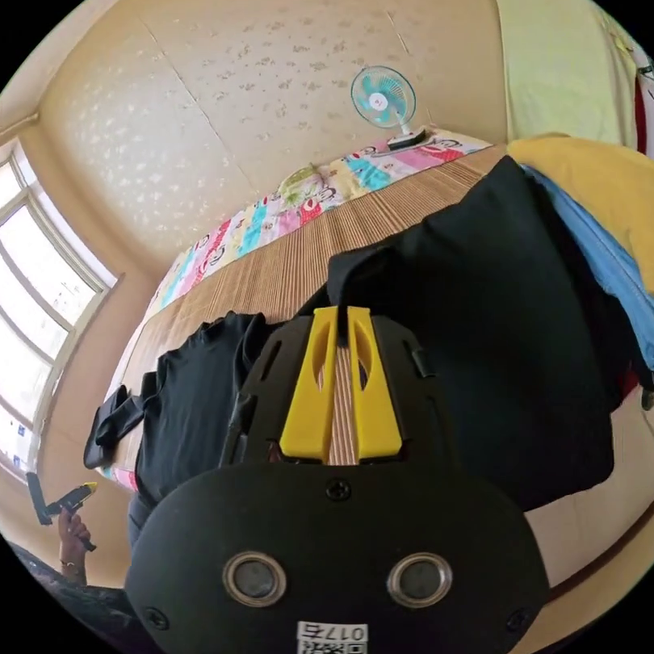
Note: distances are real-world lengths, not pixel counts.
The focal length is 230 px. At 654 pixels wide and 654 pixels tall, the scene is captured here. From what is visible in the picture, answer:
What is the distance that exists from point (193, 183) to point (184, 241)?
49.1 centimetres

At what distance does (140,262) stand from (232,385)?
2.017 m

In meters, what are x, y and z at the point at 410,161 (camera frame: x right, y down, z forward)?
(0.347, -0.699, 0.757)

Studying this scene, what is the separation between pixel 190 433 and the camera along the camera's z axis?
43.3cm

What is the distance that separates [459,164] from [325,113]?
0.918m

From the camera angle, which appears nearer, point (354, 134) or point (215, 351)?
point (215, 351)

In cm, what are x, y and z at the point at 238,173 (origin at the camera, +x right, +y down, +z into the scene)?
(-59.6, -99.4, 121.5)

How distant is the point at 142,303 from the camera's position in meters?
1.597

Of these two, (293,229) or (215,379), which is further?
(293,229)

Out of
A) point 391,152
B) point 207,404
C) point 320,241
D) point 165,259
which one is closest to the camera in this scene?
point 207,404

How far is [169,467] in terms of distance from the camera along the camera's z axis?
0.389 meters

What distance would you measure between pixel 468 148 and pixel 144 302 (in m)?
2.445

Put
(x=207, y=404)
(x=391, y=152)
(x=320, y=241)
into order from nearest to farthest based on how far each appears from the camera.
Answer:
(x=207, y=404), (x=320, y=241), (x=391, y=152)

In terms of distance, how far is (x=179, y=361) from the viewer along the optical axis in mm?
638

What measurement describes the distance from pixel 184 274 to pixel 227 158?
78.7 cm

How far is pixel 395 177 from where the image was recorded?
0.720 metres

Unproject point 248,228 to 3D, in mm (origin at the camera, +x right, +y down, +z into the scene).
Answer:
(-433, -529, 1115)

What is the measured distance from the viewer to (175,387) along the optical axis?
1.862 feet

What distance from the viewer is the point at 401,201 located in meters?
0.596

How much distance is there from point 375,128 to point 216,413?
1602 mm

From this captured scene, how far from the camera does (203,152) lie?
3.503 feet

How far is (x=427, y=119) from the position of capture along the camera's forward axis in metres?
0.927

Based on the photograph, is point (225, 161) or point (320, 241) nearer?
point (320, 241)
